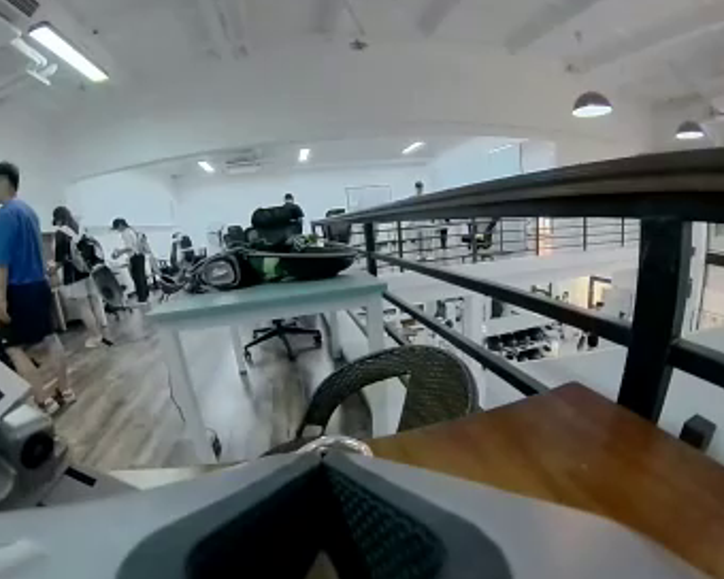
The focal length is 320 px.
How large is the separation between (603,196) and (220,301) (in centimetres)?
105.8

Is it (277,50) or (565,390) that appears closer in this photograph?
(565,390)

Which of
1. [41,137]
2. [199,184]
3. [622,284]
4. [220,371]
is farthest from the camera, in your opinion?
[622,284]

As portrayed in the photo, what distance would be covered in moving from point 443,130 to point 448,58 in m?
1.026

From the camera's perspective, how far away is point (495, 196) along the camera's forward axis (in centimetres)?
62.3

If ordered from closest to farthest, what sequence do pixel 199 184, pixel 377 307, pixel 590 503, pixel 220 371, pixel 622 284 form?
1. pixel 590 503
2. pixel 377 307
3. pixel 220 371
4. pixel 199 184
5. pixel 622 284

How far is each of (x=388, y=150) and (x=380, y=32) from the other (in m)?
1.822

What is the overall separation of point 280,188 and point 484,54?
3731 mm

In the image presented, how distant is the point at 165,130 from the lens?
3642 millimetres

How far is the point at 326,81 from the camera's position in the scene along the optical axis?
3807mm

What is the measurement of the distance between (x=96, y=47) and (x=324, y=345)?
411.9cm

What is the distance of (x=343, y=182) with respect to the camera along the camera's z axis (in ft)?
17.055

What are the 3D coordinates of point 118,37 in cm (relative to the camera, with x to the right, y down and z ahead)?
(-261.8, -287.1, 244.5)

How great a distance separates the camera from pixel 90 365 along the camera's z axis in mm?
2548

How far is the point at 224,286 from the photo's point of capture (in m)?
1.226

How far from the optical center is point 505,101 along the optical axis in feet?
13.959

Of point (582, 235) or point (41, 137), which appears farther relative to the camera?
point (582, 235)

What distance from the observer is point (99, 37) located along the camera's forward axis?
2.299 meters

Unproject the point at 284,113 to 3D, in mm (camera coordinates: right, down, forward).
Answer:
(-979, -2328, 3868)

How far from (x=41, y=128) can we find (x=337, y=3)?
4.295 metres

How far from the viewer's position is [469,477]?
0.837ft

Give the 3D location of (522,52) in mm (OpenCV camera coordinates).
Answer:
(2473, -3504, 4012)

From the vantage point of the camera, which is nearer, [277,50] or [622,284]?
[277,50]
